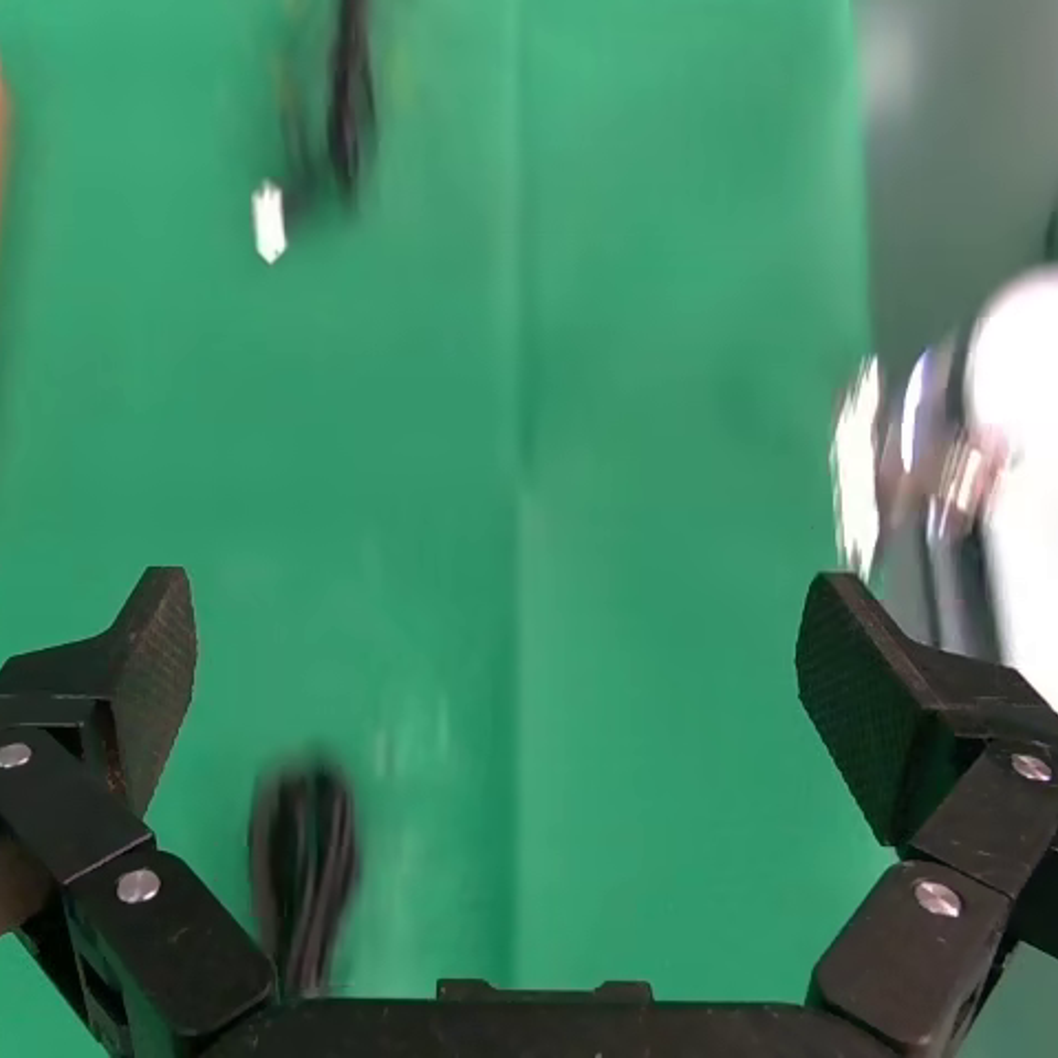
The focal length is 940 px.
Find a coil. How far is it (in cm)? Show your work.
Position in the image: (305, 865)
Opposite edges: (250, 878), (355, 878)
Apparent span = 355 - 250 = 105 px
Real span: about 4.0 cm
Depth = focal length * real span / apparent span = 940 * 4.0 / 105 = 35.8 cm
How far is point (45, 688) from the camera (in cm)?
12.0
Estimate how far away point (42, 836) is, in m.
0.093
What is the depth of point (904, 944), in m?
0.079
